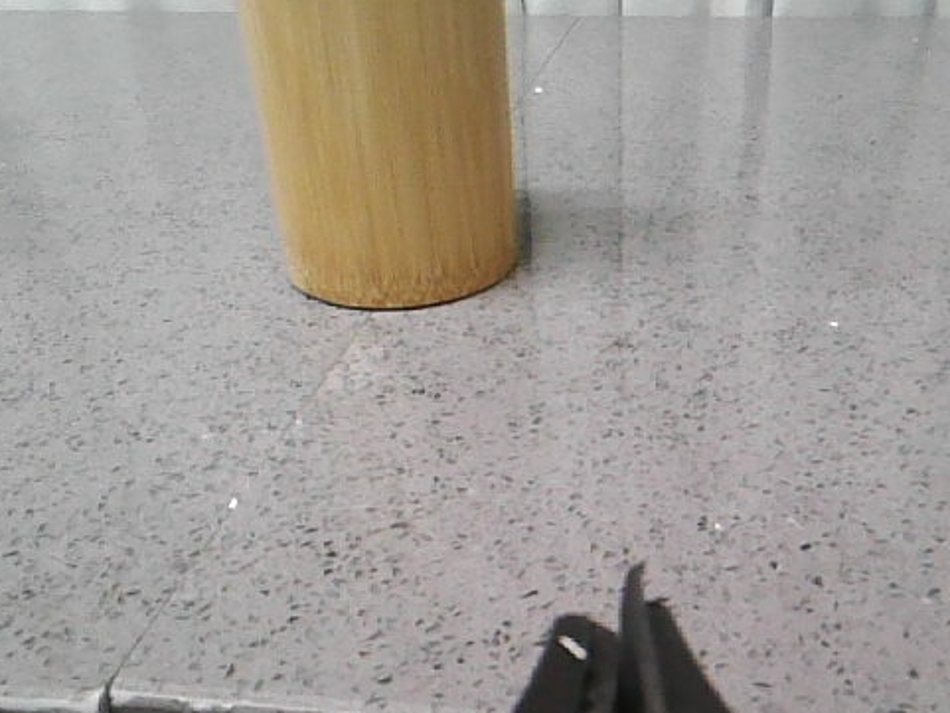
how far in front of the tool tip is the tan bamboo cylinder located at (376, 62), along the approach 19.5 centimetres
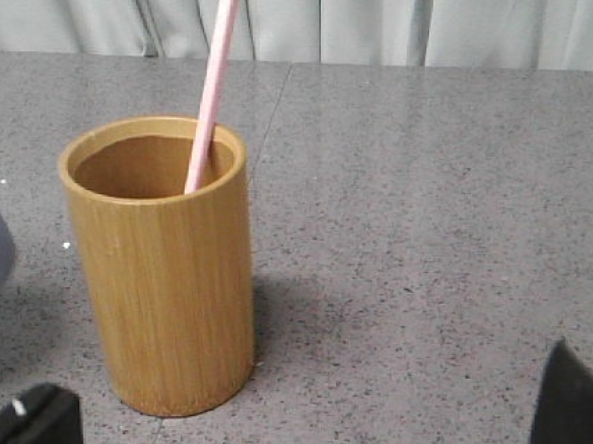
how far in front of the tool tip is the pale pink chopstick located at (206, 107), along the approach 21.4 centimetres
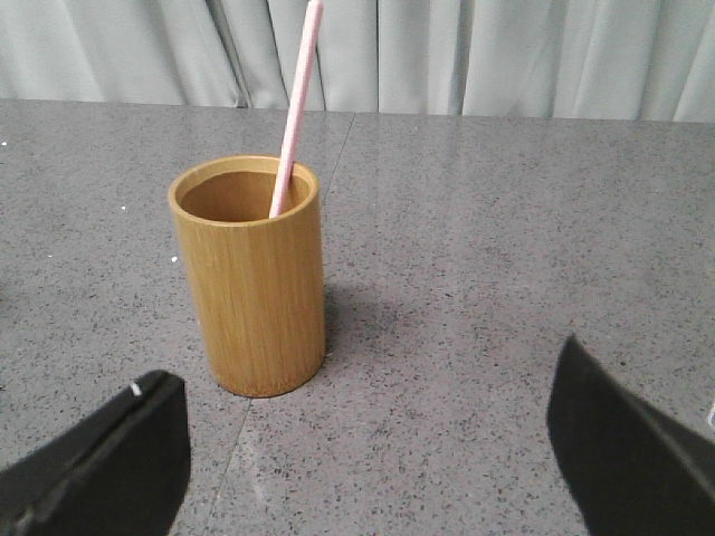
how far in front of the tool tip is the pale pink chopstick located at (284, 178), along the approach 21.4 centimetres
